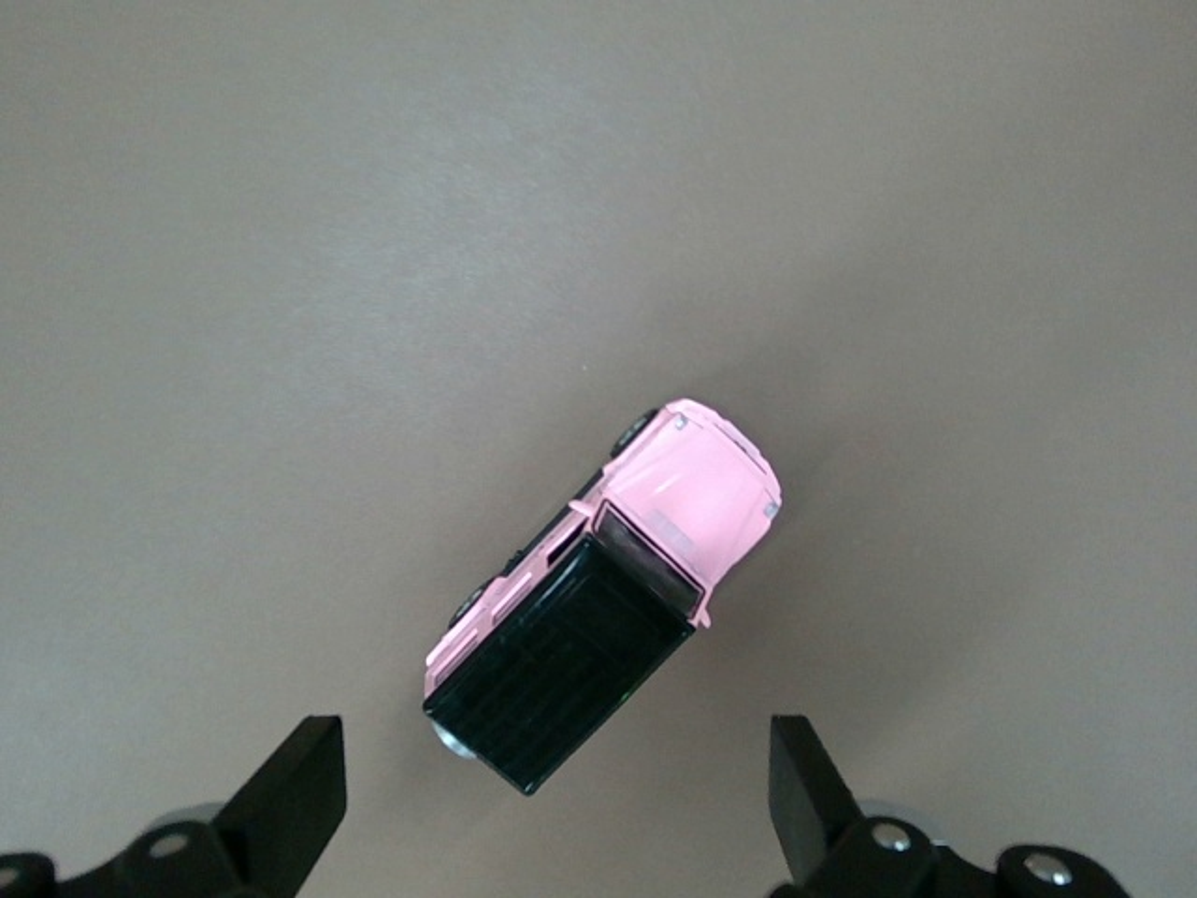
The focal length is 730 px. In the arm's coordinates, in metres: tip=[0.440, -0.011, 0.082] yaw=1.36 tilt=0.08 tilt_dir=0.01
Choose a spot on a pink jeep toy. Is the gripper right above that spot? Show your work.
Pink jeep toy: pixel (599, 599)
Where the gripper would land: (564, 657)
Error right in the image: about 0.011 m
Error up in the image: about 0.017 m
Image right, in the arm's axes = (cos(yaw), sin(yaw)) = (cos(1.36), sin(1.36)) = (0.209, 0.978)
Image up, in the arm's axes = (-sin(yaw), cos(yaw)) = (-0.978, 0.209)
Move = error right * image right + error up * image up = 0.011 * (0.209, 0.978) + 0.017 * (-0.978, 0.209) = (-0.014, 0.014) m
New position = tip + move = (0.440, -0.011) + (-0.014, 0.014) = (0.426, 0.003) m
Distance to move = sqrt((-0.014)^2 + 0.014^2) = 0.01980 m
Lined up (within 0.02 m)? 0.01980 < 0.02, so yes
